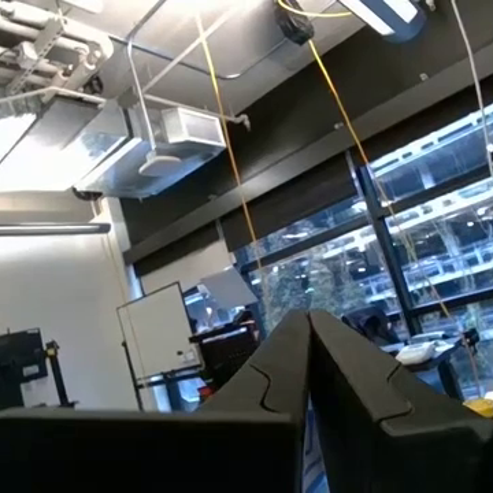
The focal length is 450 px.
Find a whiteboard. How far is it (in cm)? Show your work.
Pixel: (155, 321)
Edges: (147, 295), (167, 370)
Apparent size = √((167 − 147)² + (370 − 295)²) = 78 px
Actual size ≈ 77.3 cm
Depth = focal length × actual size ÷ apparent size = 450 × 77.3 ÷ 78 = 446.0 cm
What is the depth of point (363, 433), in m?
0.064
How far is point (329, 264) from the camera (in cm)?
371.8
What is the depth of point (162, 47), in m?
3.017
